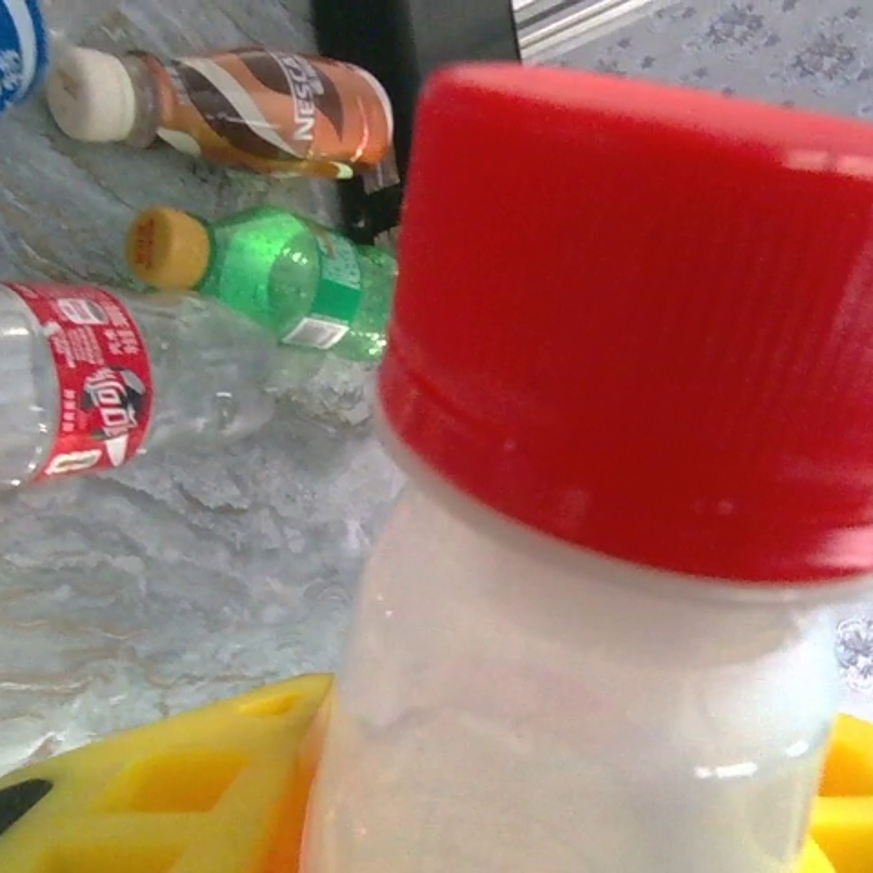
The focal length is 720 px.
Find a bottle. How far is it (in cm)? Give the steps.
Position in the image: (260, 110)
Edge pixels: (211, 160), (229, 51)
Size in the image = √((229 − 211)² + (160 − 51)²) = 110 px
Physical size ≈ 4.7 cm
Distance = focal length × physical size ÷ size in the image = 720 × 4.7 ÷ 110 = 30.8 cm
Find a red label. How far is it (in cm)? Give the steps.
Position in the image: (91, 331)
Edge pixels: (72, 285), (100, 467)
Size in the image = √((100 − 72)² + (467 − 285)²) = 184 px
Physical size ≈ 5.6 cm
Distance = focal length × physical size ÷ size in the image = 720 × 5.6 ÷ 184 = 21.9 cm
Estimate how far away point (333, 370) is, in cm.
40.6
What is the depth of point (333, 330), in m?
0.331
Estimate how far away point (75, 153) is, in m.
0.283
